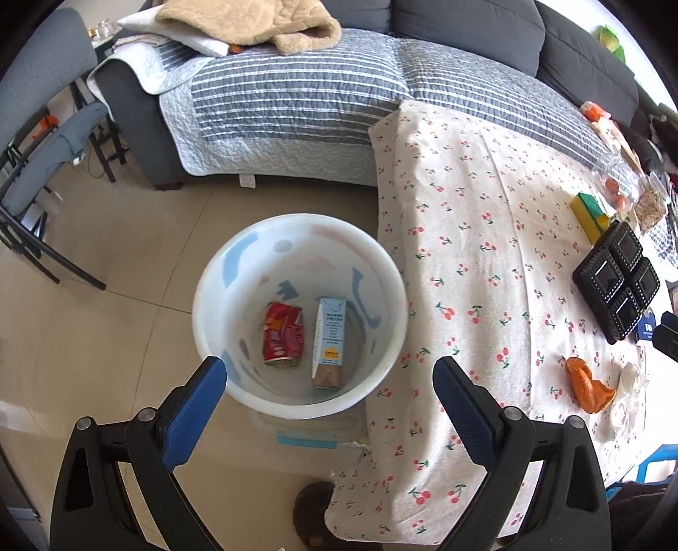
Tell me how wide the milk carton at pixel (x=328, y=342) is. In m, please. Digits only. 0.037
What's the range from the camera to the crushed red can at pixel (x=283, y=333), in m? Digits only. 0.327
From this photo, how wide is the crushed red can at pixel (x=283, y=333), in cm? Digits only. 5.5
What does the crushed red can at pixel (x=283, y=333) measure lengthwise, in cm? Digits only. 8.4
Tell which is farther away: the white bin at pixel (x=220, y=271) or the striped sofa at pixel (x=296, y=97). striped sofa
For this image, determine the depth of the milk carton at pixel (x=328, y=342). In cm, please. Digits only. 31.3
